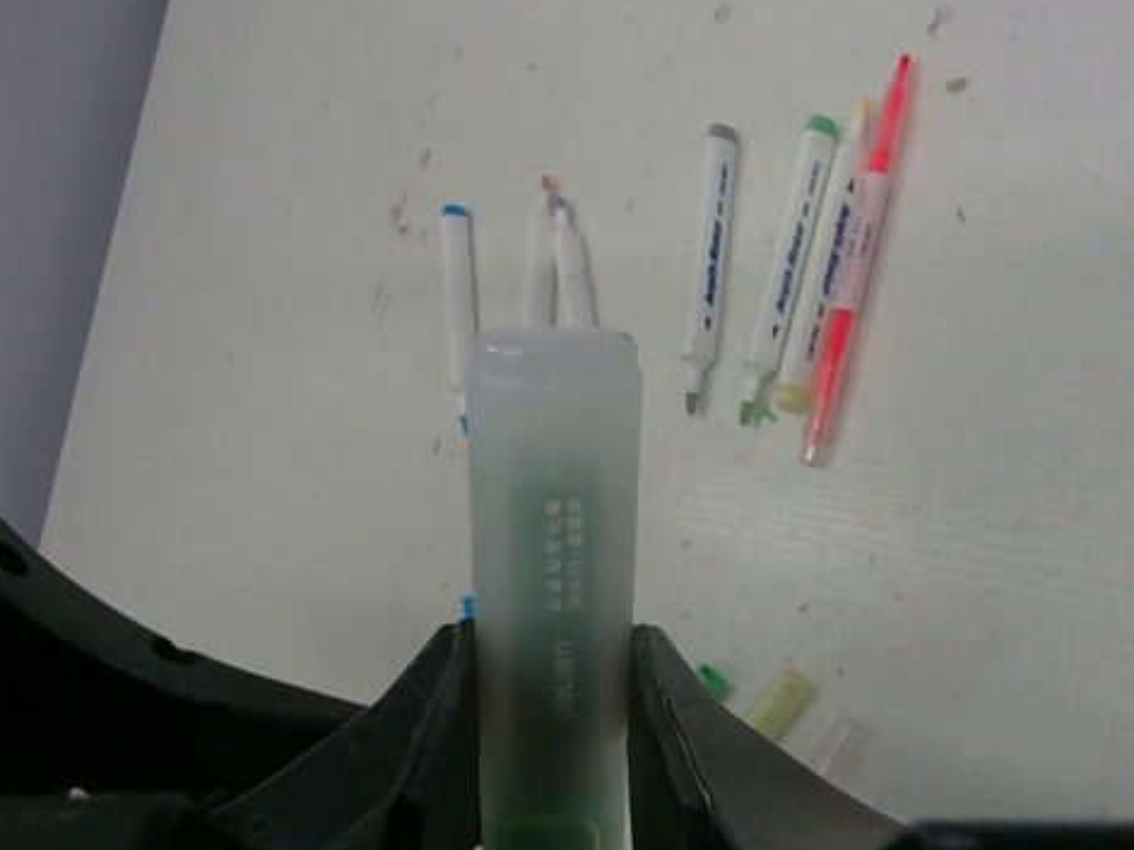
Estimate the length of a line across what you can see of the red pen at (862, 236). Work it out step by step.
True size ≈ 14.4 cm
Endpoints: (807, 460), (908, 56)
Size in pixels = sqrt((908 - 807)^2 + (460 - 56)^2) = 416 px
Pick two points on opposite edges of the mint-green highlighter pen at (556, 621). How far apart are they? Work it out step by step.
True size ≈ 2.1 cm
Endpoints: (477, 621), (629, 621)
Size in pixels = 629 - 477 = 152 px
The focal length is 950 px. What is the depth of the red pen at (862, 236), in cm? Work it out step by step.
Depth = focal length * true size / size in pixels = 950 * 14.4 / 416 = 32.9 cm
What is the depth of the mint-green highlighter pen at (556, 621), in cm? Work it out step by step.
Depth = focal length * true size / size in pixels = 950 * 2.1 / 152 = 13.1 cm
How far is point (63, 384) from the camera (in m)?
0.680
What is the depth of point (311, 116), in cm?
53.6
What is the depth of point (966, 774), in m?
0.275
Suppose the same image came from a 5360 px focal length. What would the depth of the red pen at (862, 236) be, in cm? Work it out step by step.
Depth = focal length * true size / size in pixels = 5360 * 14.4 / 416 = 185.5 cm
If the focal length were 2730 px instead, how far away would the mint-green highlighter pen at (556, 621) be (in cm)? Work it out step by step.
Depth = focal length * true size / size in pixels = 2730 * 2.1 / 152 = 37.7 cm
